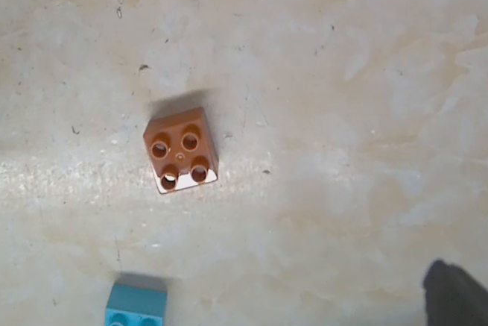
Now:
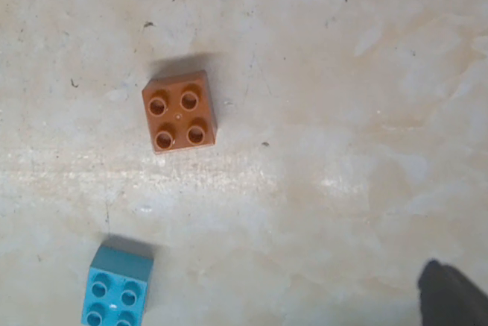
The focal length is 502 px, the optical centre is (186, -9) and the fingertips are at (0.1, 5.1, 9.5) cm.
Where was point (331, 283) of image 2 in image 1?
[339, 298]
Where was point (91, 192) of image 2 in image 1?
[100, 233]
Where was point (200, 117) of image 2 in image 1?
[202, 155]
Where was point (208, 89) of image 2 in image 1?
[206, 125]
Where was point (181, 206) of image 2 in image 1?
[189, 238]
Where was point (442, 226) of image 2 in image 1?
[440, 233]
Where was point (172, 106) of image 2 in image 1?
[174, 147]
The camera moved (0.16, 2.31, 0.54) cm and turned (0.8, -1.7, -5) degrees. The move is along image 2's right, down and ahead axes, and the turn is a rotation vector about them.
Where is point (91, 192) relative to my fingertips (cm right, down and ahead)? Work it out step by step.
In image 1: (100, 233)
Lens distortion: small, but non-square pixels can throw off triangulation
Depth ≈ 27.6 cm
Right of the camera ≈ -5.3 cm
Down from the camera ≈ 10.2 cm
Offset = (right, down, depth) − fingertips = (-5.3, 10.2, 27.6) − (0.1, 5.1, 9.5) = (-5.4, 5.1, 18.1) cm
Would the fingertips close on that exact spot? no
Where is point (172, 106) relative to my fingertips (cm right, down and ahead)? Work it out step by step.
In image 1: (174, 147)
Lens distortion: small, but non-square pixels can throw off triangulation
Depth ≈ 24.5 cm
Right of the camera ≈ -0.7 cm
Down from the camera ≈ 5.2 cm
Offset = (right, down, depth) − fingertips = (-0.7, 5.2, 24.5) − (0.1, 5.1, 9.5) = (-0.8, 0.1, 15.0) cm
Would the fingertips close on that exact spot? no
